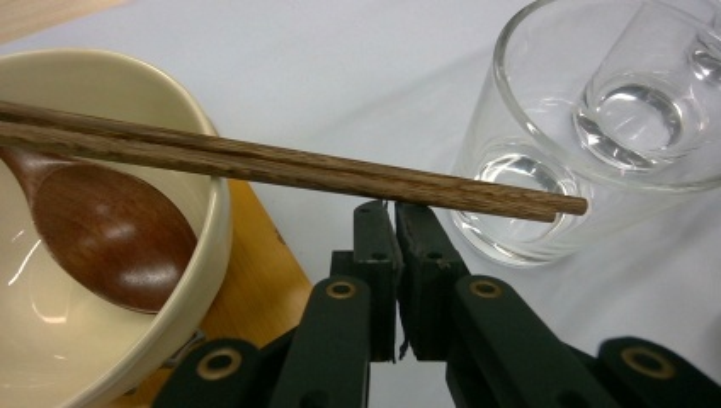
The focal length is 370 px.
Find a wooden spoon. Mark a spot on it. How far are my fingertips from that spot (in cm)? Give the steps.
Where the fingertips would meet: at (390, 229), depth: about 11.4 cm
Wooden spoon: at (113, 228), depth: about 12.9 cm
Ahead = object depth - fingertip depth = 12.9 - 11.4 = 1.5 cm
Right of the fingertips: about -9.7 cm
Down from the fingertips: about 0.1 cm
Straight-line distance = sqrt(ahead^2 + right^2 + down^2) = sqrt(1.5^2 + (-9.7)^2 + 0.1^2) = 9.8 cm
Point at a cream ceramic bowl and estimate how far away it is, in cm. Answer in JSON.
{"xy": [84, 347], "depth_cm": 14.0}
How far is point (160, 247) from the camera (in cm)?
13.3
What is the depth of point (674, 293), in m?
0.16
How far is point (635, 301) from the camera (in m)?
0.16
